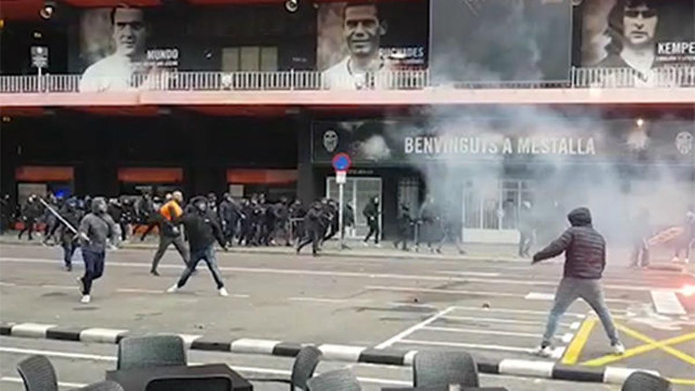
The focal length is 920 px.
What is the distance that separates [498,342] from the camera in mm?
10883

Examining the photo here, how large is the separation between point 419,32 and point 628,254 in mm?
10564

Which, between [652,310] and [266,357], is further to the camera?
[652,310]

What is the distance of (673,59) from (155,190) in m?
18.4

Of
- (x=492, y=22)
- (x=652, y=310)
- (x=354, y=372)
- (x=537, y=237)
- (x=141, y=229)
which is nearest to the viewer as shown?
(x=354, y=372)

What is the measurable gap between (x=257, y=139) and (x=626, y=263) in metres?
14.6

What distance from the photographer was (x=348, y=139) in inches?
1148

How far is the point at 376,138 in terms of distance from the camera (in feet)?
94.5

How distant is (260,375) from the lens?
888cm

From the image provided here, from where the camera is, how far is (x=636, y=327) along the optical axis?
12195mm

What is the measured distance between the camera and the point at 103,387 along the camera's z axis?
4.68 meters

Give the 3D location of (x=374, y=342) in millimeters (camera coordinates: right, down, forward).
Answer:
(314, 1709, 10734)

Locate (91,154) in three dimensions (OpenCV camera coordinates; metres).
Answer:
(-9.47, -1.50, 34.06)

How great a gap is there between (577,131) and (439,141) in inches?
154

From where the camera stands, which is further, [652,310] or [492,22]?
[492,22]

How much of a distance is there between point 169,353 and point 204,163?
27235 millimetres

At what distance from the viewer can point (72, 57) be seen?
33.8m

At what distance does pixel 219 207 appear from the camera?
2780 centimetres

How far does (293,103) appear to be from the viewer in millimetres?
28266

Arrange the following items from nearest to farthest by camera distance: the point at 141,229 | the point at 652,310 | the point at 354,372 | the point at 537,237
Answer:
the point at 354,372 < the point at 652,310 < the point at 537,237 < the point at 141,229

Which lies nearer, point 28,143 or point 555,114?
point 555,114

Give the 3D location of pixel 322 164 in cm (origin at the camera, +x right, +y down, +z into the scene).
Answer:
(-79, -98, 2948)

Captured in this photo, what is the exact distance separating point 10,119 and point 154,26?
260 inches
